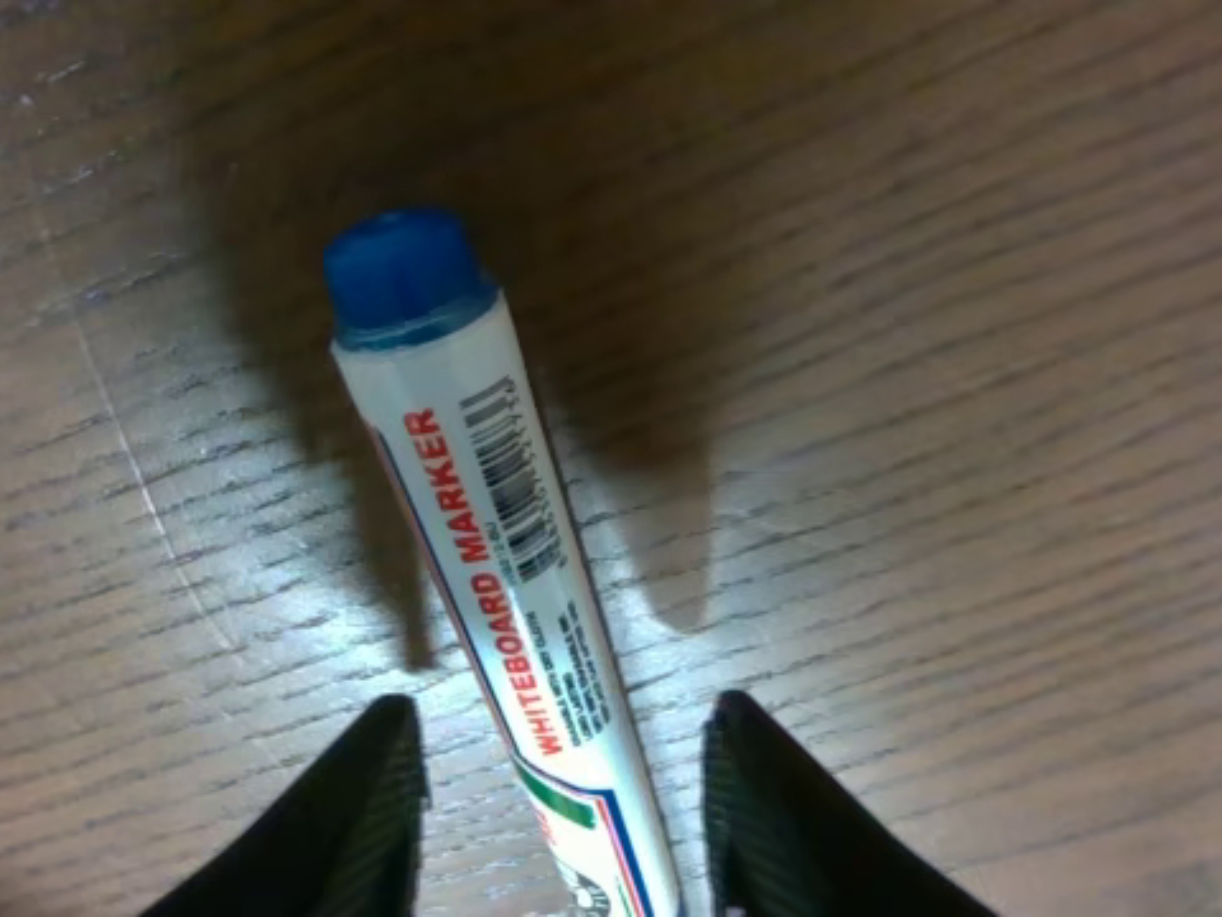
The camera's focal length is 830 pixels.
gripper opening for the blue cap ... 0.012 m
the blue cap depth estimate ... 0.065 m
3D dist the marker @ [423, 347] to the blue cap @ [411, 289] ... 0.005 m
